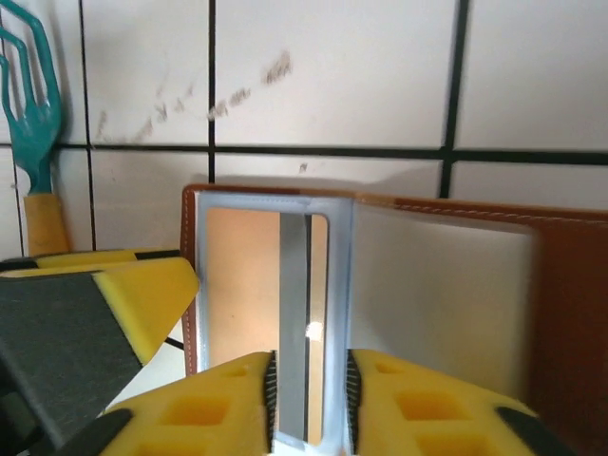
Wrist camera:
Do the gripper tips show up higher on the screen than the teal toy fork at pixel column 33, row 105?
no

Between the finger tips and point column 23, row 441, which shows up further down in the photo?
point column 23, row 441

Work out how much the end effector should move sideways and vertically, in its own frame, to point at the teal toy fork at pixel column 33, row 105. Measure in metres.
0.171 metres left / 0.039 metres up

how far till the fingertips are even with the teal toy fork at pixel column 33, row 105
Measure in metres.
~0.173 metres

